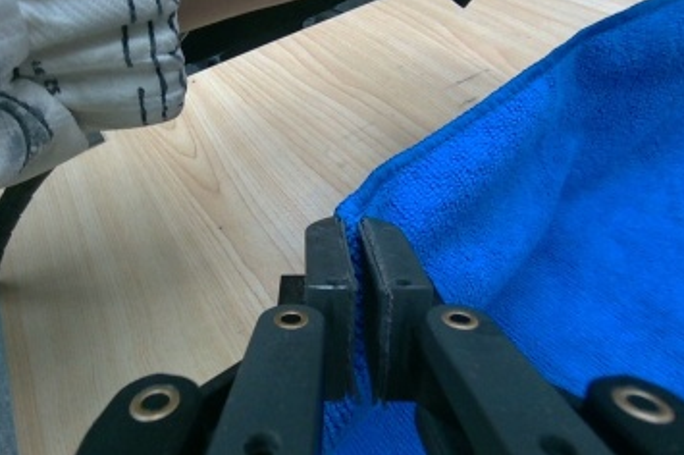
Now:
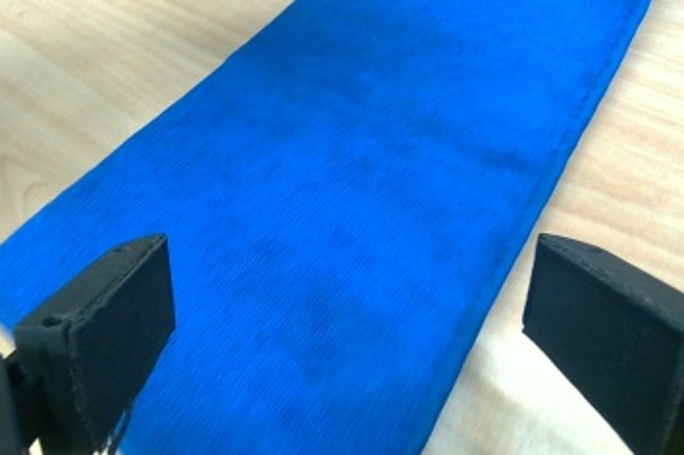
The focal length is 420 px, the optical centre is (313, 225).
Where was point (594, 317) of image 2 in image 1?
on the gripper
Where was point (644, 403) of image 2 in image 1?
on the gripper
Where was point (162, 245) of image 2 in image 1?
on the gripper
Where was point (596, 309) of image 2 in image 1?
on the gripper
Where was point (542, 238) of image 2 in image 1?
on the gripper
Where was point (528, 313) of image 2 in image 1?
on the gripper
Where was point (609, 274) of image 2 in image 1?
on the gripper
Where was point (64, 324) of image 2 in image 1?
on the gripper
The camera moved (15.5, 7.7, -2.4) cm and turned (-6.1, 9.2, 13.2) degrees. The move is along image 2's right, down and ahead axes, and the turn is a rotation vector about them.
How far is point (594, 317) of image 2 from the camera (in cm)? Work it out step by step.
Same point in image 1: it moves with the camera, so can't triangulate
Depth by eye ≈ 7.3 cm
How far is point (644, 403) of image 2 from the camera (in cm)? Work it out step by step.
Same point in image 1: it moves with the camera, so can't triangulate
Depth by eye ≈ 6.4 cm
